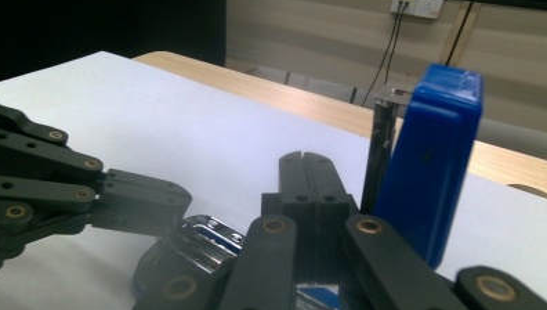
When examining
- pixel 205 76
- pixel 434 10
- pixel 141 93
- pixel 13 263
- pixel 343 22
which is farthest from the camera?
pixel 343 22

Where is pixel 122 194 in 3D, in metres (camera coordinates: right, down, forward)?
(-0.065, 0.017, 0.130)

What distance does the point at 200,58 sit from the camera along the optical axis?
112.7cm

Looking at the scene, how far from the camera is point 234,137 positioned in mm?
276

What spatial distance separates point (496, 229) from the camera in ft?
0.658

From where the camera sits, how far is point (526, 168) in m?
0.291

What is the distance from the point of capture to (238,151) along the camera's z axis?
26.0 centimetres

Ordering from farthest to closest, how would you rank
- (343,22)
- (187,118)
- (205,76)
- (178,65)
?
(343,22), (178,65), (205,76), (187,118)

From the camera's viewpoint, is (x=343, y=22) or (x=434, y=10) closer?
(x=434, y=10)

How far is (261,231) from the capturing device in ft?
0.222

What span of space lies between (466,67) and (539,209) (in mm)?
1157

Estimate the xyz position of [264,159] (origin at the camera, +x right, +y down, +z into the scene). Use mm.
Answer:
(-8, 4, 252)

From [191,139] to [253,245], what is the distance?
0.224 m

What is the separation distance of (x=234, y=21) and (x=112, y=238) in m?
1.473

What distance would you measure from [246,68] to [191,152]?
1.402m

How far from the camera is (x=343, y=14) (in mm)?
1232

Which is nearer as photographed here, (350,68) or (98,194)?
(98,194)

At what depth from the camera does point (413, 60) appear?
1.227 m

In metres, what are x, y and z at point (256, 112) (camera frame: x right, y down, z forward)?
(-0.018, -0.044, 0.314)

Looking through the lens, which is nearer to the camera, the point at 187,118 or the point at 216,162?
the point at 216,162

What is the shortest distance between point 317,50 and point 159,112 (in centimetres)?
117.7

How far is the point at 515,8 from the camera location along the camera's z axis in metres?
1.012

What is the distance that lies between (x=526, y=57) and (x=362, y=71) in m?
0.573
